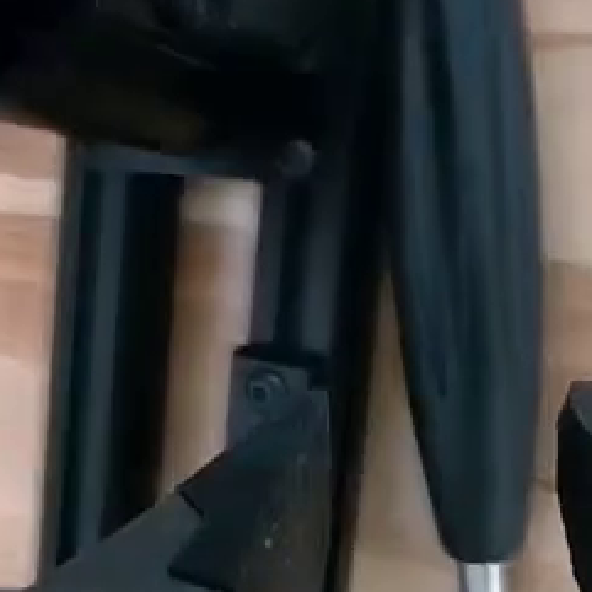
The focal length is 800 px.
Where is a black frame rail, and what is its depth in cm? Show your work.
Pixel: (116, 354)
Endpoints: (53, 359), (166, 368)
Span in pixels = sqrt((166 - 53)^2 + (368 - 359)^2) = 113 px
Actual span: about 2.7 cm
Distance = focal length * actual span / span in pixels = 800 * 2.7 / 113 = 19.1 cm
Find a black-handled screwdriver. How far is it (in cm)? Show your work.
Pixel: (463, 283)
Endpoints: (399, 313), (541, 313)
Span in pixels = 541 - 399 = 142 px
Actual span: about 2.6 cm
Distance = focal length * actual span / span in pixels = 800 * 2.6 / 142 = 14.6 cm
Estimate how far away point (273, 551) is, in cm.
6.8
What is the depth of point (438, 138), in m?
0.139
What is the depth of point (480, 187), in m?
0.138
